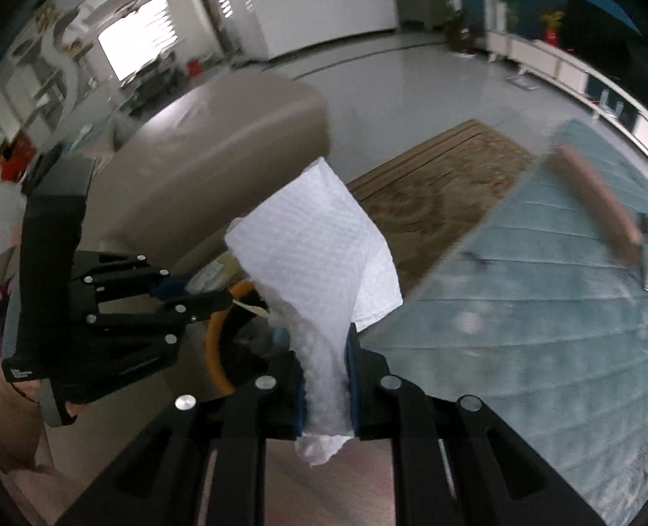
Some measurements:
How far off is the light blue quilted cushion seen at [542, 318] from whoever took this picture? Report lengths in inches. Reply in plain English.
=> It's roughly 5.9 inches from the lens.
Which is the far one, the spot at pixel [168, 423] or the white paper towel seen at [317, 258]? Reply in plain English.
=> I think the white paper towel seen at [317, 258].
how far away is the spot at pixel [355, 402] from the camera in this shot
Report lengths in inches. Reply in plain English.
=> About 2.7 inches from the camera.
I want to know how far the spot at pixel [502, 241] is from the light blue quilted cushion seen at [542, 318]. Report lengths in inches. Reply in plain English.
=> Just about 3.1 inches.
Please report the distance between the lens and the spot at pixel [461, 223]. Report lengths in inches. Reply in plain English.
=> 29.2 inches, roughly.
The spot at pixel [502, 241] is how far from the camera? Report lengths in inches. Reply in plain English.
=> 7.6 inches from the camera.
From the camera's point of view, which is nearer: the spot at pixel [404, 308] or the spot at pixel [525, 176]? Reply in plain English.
=> The spot at pixel [404, 308] is closer.
Please report the distance between the lens and the spot at pixel [252, 114]. Report lengths in inches. Reply in plain English.
=> Maybe 24.4 inches.
